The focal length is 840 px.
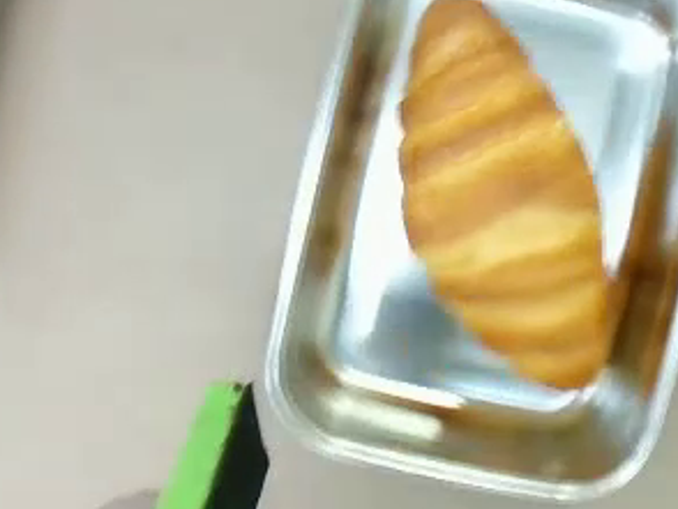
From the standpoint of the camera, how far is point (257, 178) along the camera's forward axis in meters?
0.31

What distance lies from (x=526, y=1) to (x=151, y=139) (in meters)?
0.15

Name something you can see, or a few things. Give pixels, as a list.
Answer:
- container [342,192]

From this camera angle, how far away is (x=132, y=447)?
0.33 meters

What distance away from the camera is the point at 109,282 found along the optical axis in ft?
1.05

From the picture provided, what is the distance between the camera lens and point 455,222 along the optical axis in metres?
0.26

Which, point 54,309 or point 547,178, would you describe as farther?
point 54,309

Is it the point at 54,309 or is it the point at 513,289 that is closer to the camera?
the point at 513,289

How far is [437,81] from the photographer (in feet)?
0.88

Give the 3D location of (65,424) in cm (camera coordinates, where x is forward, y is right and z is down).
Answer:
(32.8, -11.3, 7.1)

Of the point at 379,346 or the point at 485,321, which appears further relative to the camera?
the point at 379,346

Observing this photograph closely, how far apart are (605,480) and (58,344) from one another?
0.700ft

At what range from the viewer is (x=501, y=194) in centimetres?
25.7

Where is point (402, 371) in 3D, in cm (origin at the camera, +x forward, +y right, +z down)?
(31.4, 2.3, 4.5)

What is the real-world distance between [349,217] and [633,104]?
0.12 meters

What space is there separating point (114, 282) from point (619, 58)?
212mm

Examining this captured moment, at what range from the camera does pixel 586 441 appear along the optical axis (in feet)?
0.94

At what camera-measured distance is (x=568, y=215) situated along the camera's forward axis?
257 millimetres
